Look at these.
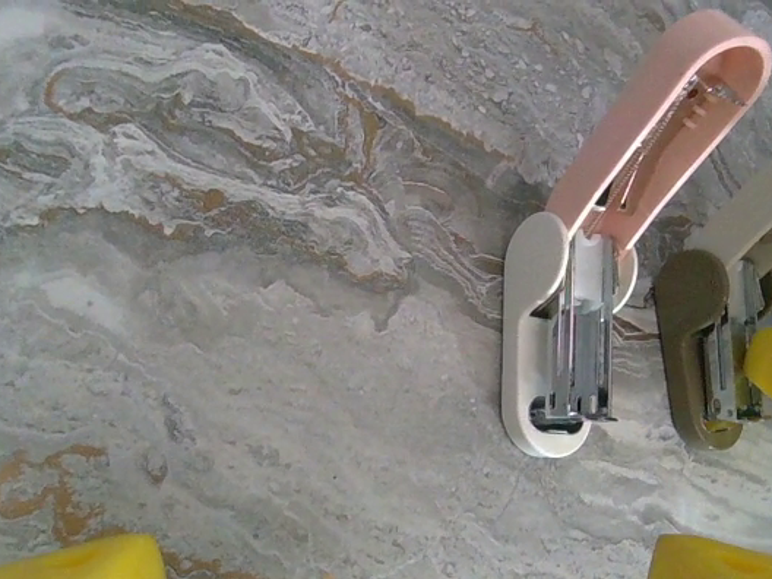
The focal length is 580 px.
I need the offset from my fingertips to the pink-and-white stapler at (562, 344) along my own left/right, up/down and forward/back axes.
right: 4.2 cm, then up: 0.7 cm, then forward: 7.2 cm
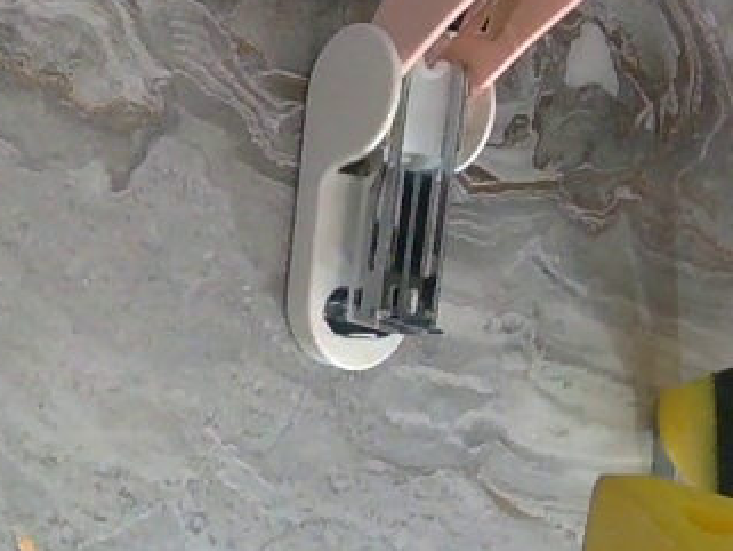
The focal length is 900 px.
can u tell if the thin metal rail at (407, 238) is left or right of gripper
right
